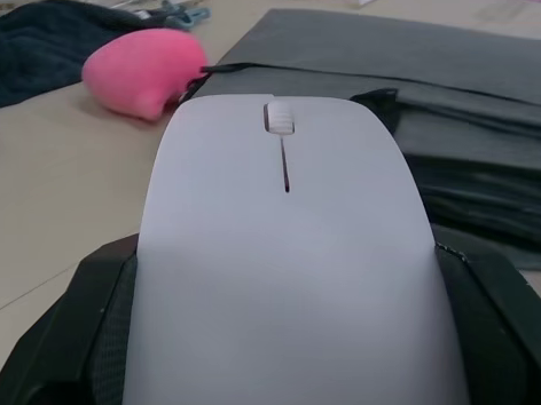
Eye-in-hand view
How far away from the viewer does pixel (147, 102) sit?
=> 13 inches.
What's the z-distance of pixel (218, 111) from the camera?
=> 4 inches.
Give me the range from the camera to pixel (410, 365).
=> 3 inches.
Are the camera and pixel (459, 96) separated by more than 20 inches? (Y/N)
=> N.
Pixel (383, 224) is how far from the camera?
=> 3 inches.
